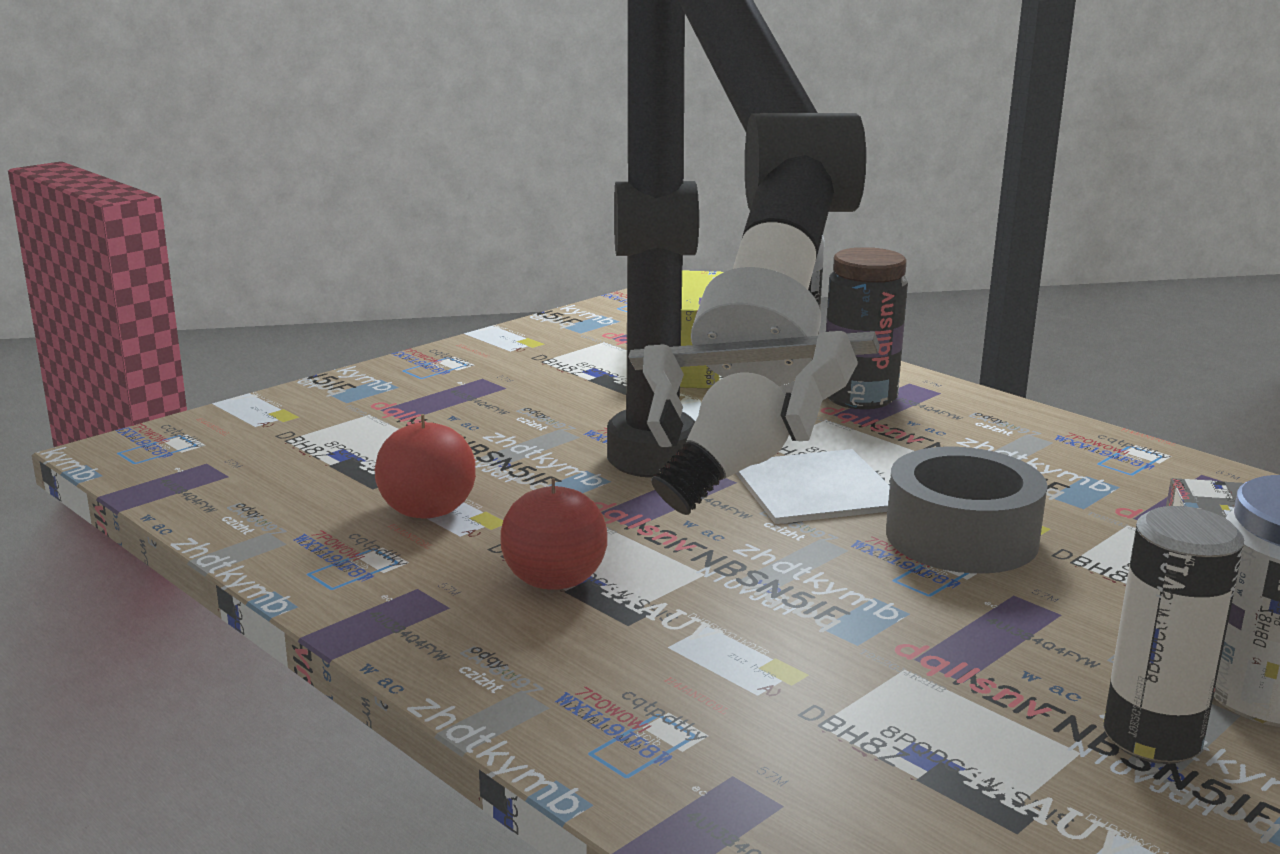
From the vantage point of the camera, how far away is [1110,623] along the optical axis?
0.89 m

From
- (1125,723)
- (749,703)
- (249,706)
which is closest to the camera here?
(1125,723)

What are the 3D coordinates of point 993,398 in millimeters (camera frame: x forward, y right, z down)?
(1258, 320, -26)

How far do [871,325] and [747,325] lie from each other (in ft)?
1.71

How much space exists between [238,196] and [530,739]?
290.5cm

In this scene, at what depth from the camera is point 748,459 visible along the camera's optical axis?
26.00 inches

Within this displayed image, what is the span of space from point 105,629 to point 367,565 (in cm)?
140.1

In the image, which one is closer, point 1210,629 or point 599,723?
point 1210,629

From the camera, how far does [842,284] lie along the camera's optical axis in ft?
3.91

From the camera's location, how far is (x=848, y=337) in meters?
0.68

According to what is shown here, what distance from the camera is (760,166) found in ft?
2.50

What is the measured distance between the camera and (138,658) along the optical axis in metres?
2.10

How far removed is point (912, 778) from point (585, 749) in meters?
0.18

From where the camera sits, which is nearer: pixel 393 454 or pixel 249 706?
pixel 393 454

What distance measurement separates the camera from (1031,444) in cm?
116.1

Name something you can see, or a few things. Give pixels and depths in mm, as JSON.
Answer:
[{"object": "can", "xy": [1172, 632], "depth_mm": 721}]

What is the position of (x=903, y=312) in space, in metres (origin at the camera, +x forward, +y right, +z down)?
(1.207, 0.229, -0.100)

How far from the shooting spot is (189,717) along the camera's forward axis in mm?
1958
